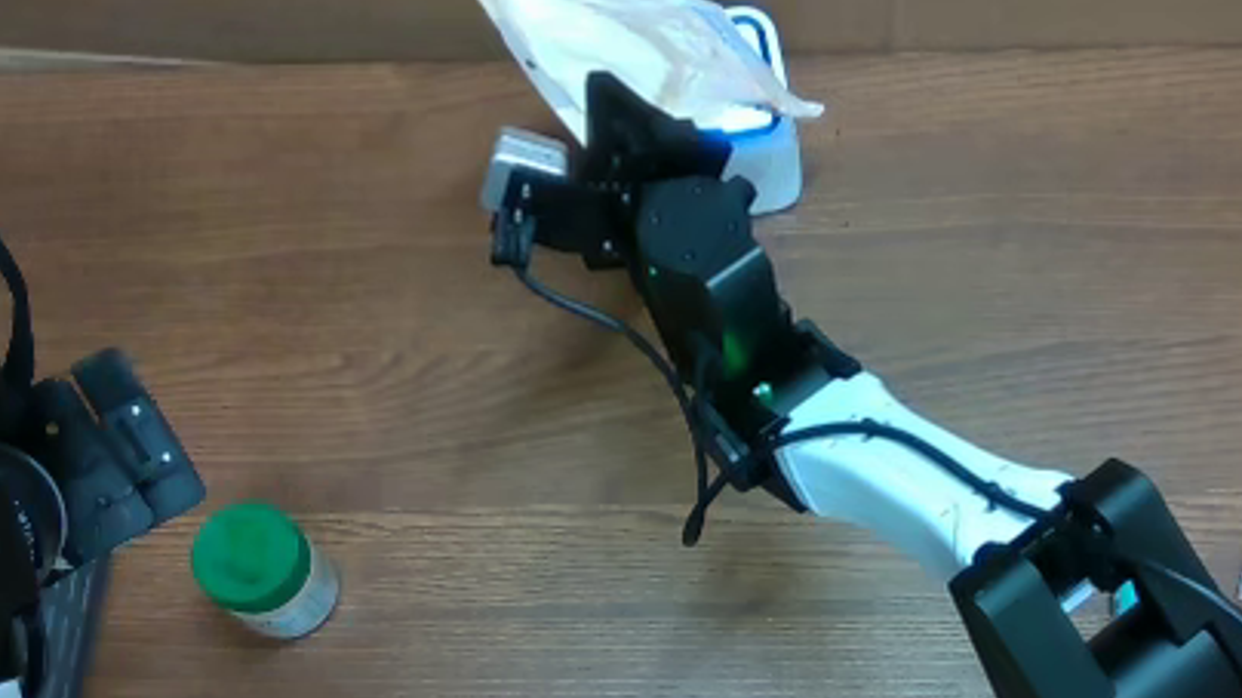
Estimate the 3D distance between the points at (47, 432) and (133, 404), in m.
0.04
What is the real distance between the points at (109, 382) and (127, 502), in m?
0.05
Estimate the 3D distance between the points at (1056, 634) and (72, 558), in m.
0.38
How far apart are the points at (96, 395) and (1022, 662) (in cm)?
37.5
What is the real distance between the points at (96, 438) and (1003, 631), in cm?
35.1
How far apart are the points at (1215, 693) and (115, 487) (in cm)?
43.8
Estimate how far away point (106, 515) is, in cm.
52.7
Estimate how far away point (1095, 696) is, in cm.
55.7
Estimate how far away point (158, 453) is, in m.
0.55
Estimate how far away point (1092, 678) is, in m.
0.56
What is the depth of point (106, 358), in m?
0.55
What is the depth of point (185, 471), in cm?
55.5
